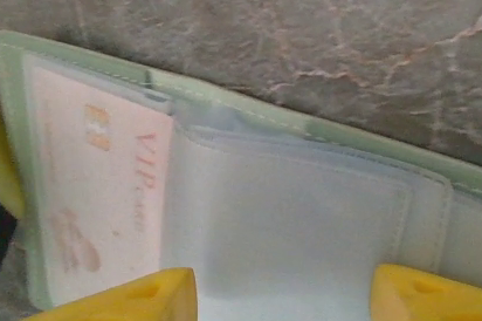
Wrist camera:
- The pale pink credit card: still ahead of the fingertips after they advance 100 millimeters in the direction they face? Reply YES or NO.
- NO
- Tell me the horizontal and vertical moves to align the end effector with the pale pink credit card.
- left: 49 millimeters; up: 11 millimeters
